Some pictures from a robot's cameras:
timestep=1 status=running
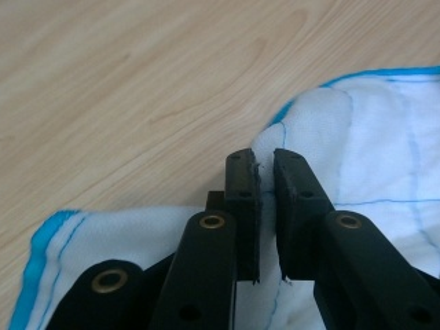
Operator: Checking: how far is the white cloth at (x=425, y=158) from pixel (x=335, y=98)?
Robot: 6.0cm.
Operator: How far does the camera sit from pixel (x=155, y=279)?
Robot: 6.4cm.
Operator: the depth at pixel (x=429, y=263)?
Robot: 12.2cm.
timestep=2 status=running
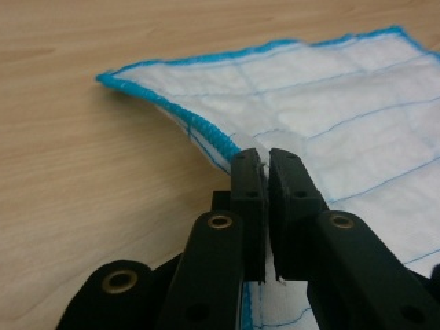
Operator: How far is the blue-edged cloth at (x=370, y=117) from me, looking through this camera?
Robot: 20.7cm.
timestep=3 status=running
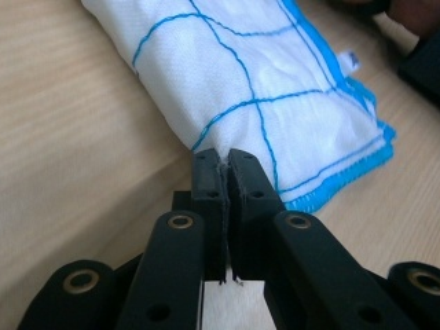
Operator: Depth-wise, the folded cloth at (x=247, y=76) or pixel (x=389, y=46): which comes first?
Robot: The folded cloth at (x=247, y=76).
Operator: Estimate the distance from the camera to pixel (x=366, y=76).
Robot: 21.2cm.
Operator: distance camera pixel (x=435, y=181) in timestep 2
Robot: 18.1cm.
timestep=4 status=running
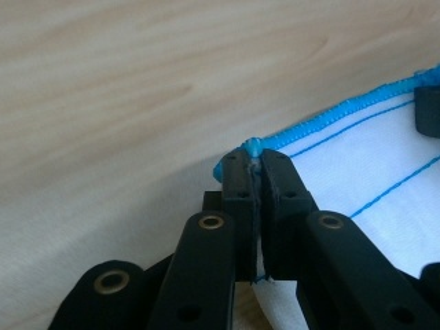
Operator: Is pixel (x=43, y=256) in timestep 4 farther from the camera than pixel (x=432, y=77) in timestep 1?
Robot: No.
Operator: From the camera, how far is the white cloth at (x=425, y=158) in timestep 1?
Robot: 15.7cm.
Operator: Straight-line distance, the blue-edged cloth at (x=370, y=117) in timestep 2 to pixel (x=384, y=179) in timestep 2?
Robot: 5.2cm.
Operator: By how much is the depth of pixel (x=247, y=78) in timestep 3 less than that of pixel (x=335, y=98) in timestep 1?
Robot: 4.4cm.
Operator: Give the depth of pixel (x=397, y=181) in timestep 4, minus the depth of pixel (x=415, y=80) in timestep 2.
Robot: -10.6cm.
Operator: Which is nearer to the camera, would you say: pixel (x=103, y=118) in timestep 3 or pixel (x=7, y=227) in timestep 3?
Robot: Pixel (x=7, y=227) in timestep 3.
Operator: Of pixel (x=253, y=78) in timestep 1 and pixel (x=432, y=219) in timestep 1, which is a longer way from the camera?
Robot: Pixel (x=253, y=78) in timestep 1.
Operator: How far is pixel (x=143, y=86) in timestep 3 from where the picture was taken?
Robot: 13.9cm.
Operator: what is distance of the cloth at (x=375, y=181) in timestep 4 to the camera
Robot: 13.0cm.
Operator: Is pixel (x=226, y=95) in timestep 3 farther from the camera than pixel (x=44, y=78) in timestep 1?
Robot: No.
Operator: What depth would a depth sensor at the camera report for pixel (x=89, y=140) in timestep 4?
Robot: 13.1cm.
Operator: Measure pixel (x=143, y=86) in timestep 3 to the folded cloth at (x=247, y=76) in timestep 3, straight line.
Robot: 4.8cm.
